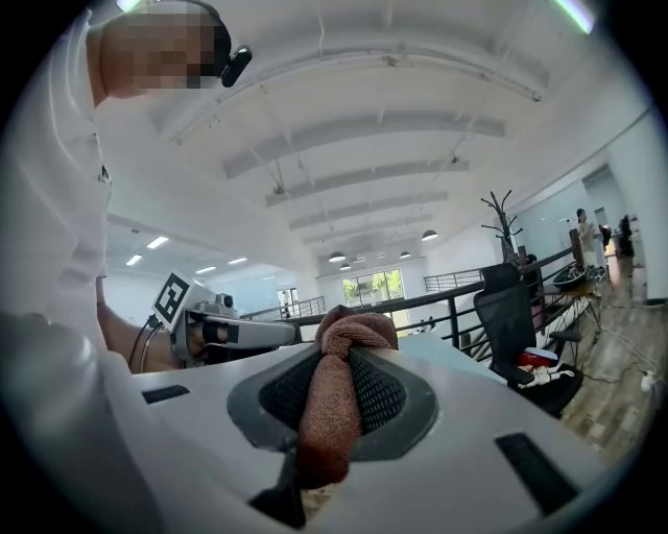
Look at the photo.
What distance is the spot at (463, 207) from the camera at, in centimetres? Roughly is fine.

About 409 centimetres.

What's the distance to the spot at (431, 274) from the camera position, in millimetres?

About 7001 millimetres.

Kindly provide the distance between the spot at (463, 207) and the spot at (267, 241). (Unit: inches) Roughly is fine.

About 241 inches.

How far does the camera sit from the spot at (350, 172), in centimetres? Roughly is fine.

About 351 centimetres.

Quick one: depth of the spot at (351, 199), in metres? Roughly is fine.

About 4.58 metres.

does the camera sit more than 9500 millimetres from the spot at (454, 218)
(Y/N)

N.

